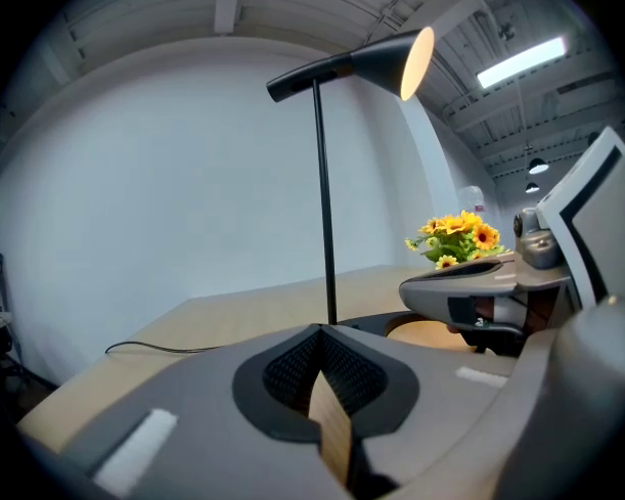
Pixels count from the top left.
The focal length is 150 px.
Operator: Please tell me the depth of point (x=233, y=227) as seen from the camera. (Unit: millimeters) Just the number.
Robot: 623
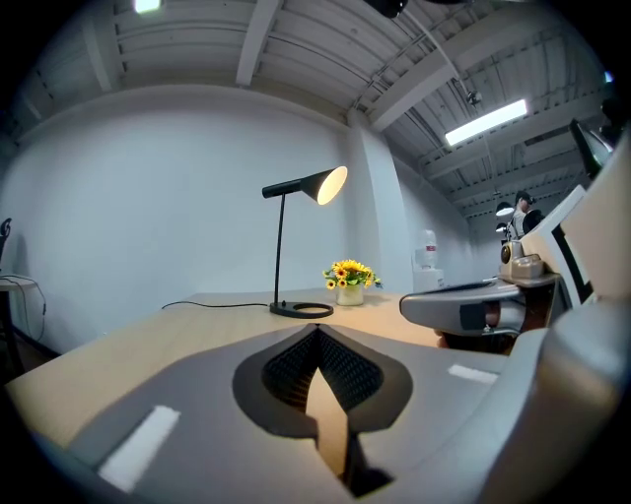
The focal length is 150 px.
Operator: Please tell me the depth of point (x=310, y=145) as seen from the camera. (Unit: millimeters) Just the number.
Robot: 1363
